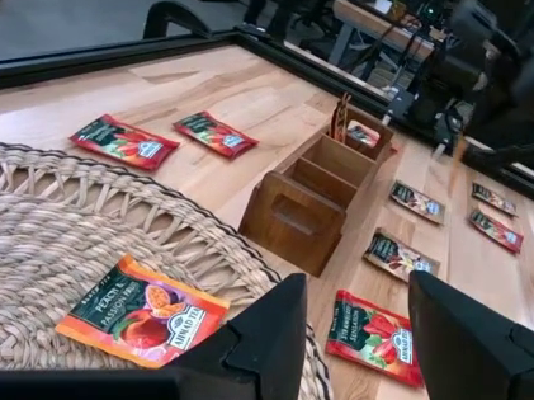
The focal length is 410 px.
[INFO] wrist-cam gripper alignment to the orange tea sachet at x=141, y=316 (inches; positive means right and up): [-4.5, -3.0]
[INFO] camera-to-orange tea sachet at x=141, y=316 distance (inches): 9.2
